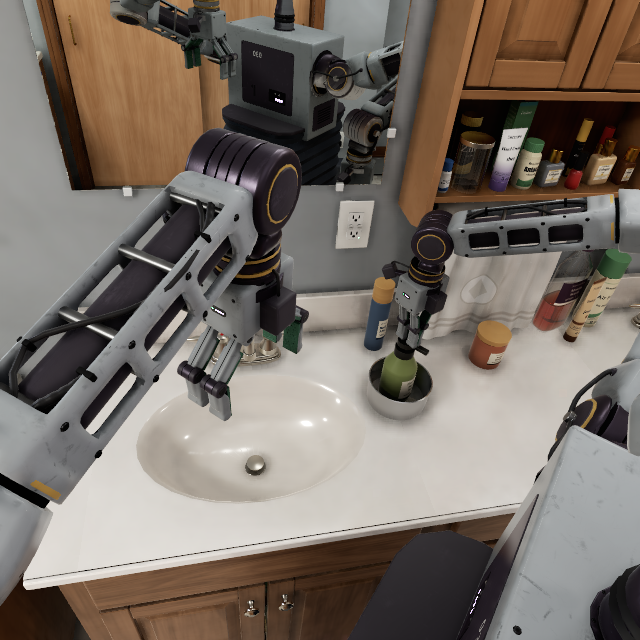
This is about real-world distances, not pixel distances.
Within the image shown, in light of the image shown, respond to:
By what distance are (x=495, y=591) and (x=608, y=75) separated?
85.3cm

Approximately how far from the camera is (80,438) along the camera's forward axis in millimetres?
306

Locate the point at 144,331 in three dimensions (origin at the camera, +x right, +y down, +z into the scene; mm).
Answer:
(-111, 7, 325)

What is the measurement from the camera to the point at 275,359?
121.2 centimetres

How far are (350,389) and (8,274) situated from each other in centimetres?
76.0

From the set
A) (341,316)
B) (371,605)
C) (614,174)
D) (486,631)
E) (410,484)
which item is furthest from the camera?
(341,316)

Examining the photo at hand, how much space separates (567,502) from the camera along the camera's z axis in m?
0.438

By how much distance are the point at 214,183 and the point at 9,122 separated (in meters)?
0.704

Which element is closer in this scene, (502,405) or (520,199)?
(520,199)

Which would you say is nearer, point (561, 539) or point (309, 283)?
point (561, 539)

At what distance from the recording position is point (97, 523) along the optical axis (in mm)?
893

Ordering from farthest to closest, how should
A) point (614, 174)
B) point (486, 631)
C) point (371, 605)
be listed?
point (614, 174) → point (371, 605) → point (486, 631)

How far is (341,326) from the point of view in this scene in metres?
1.312

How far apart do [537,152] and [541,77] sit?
0.502 feet

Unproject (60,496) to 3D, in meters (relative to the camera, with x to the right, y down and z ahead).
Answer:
(-0.153, 0.104, 0.305)

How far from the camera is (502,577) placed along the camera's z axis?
446mm

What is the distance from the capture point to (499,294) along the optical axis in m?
1.243

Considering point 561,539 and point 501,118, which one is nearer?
point 561,539

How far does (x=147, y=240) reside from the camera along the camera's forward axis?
1070 mm

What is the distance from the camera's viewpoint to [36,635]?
4.080ft

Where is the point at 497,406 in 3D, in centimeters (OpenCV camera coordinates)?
(40.1, 19.5, 116.5)

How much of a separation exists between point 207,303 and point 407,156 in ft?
2.590

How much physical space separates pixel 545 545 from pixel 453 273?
826 millimetres
